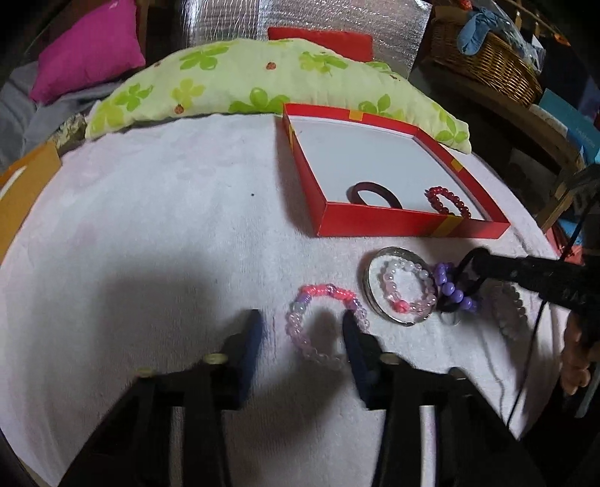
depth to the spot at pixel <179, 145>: 242 mm.
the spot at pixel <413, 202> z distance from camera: 220 mm.
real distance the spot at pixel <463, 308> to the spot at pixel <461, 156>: 509 mm.
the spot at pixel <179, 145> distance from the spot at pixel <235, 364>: 280 mm.
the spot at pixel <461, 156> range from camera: 438 mm.
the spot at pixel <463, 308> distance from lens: 142 mm.
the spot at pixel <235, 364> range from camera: 75 mm.
